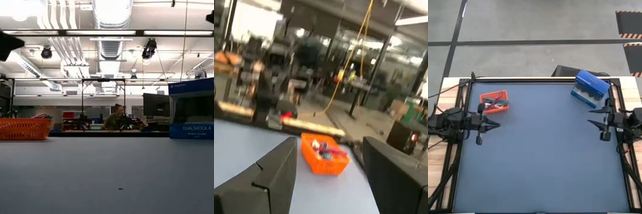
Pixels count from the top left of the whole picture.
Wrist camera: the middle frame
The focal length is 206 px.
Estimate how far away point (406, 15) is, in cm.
462.5
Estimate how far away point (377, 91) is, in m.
5.206
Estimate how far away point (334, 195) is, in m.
0.530
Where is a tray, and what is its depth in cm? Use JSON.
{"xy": [332, 163], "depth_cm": 58.9}
